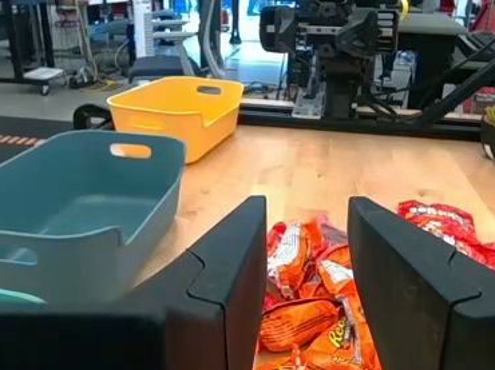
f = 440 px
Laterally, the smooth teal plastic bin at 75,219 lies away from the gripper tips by 21.8 centimetres left.
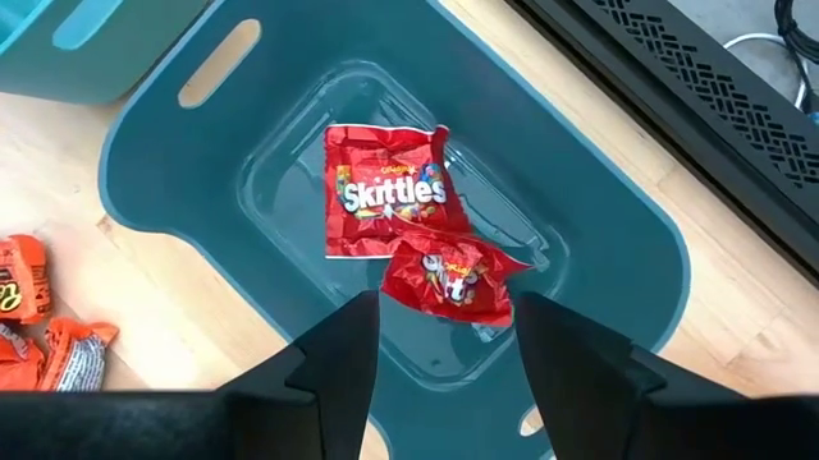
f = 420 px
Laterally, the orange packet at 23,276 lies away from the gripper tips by 22.8 centimetres left.
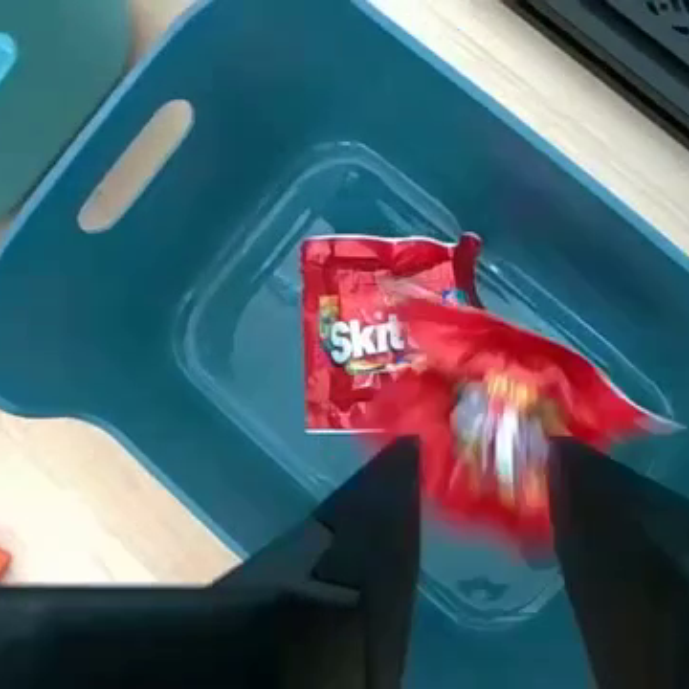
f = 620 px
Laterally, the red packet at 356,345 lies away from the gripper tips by 3.7 centimetres left.
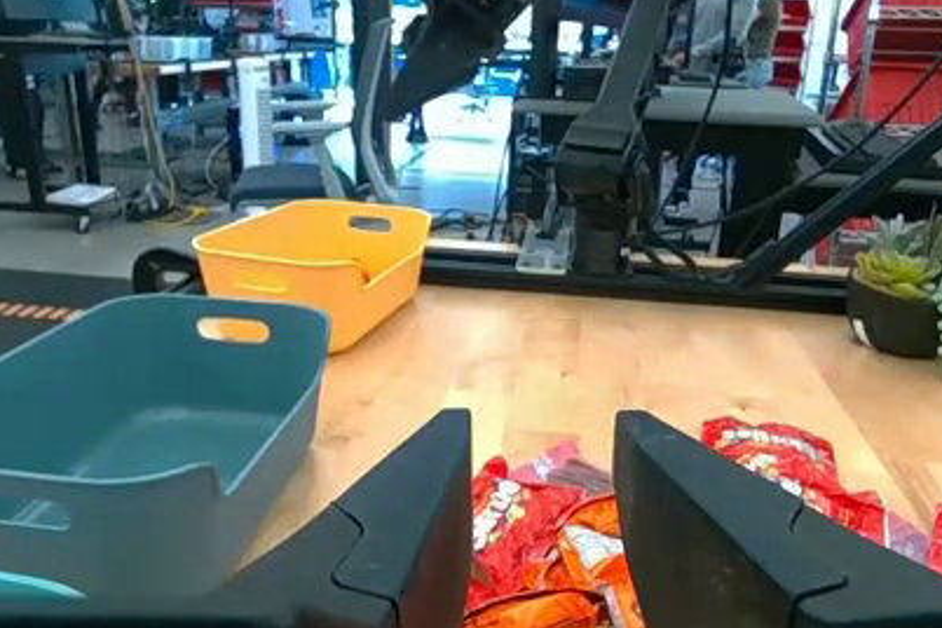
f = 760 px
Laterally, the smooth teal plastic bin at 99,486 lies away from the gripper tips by 15.3 centimetres left.
